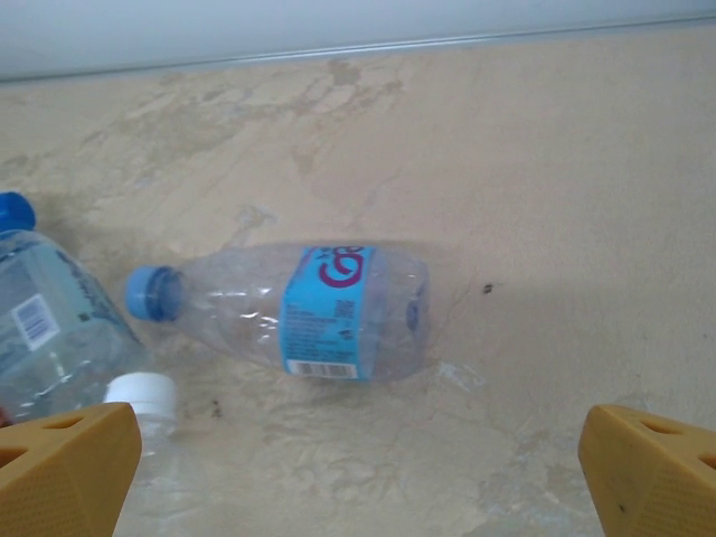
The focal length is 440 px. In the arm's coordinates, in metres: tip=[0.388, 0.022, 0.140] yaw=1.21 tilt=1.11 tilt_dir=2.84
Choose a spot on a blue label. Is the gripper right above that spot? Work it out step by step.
Blue label: at (321, 304)
Spot straight below the gripper: (396, 510)
Offset right in the picture: about -0.027 m
Offset up in the picture: about 0.075 m
Picture right, in the arm's axes = (cos(yaw), sin(yaw)) = (cos(1.21), sin(1.21)) = (0.353, 0.936)
Picture up, in the arm's axes = (-sin(yaw), cos(yaw)) = (-0.936, 0.353)
Move = offset right * picture right + offset up * picture up = -0.027 * (0.353, 0.936) + 0.075 * (-0.936, 0.353) = (-0.080, 0.001) m
New position = tip + move = (0.388, 0.022) + (-0.080, 0.001) = (0.308, 0.023) m
Distance to move = sqrt((-0.080)^2 + 0.001^2) = 0.080 m
Lined up (within 0.02 m)? 0.080 >= 0.02, so no
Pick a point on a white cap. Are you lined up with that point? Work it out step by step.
White cap: at (150, 392)
Spot straight below the gripper: (396, 510)
Offset right in the picture: about -0.108 m
Offset up in the picture: about 0.044 m
Picture right, in the arm's axes = (cos(yaw), sin(yaw)) = (cos(1.21), sin(1.21)) = (0.353, 0.936)
Picture up, in the arm's axes = (-sin(yaw), cos(yaw)) = (-0.936, 0.353)
Move = offset right * picture right + offset up * picture up = -0.108 * (0.353, 0.936) + 0.044 * (-0.936, 0.353) = (-0.079, -0.086) m
New position = tip + move = (0.388, 0.022) + (-0.079, -0.086) = (0.309, -0.064) m
Distance to move = sqrt((-0.079)^2 + (-0.086)^2) = 0.117 m
Lined up (within 0.02 m)? 0.117 >= 0.02, so no
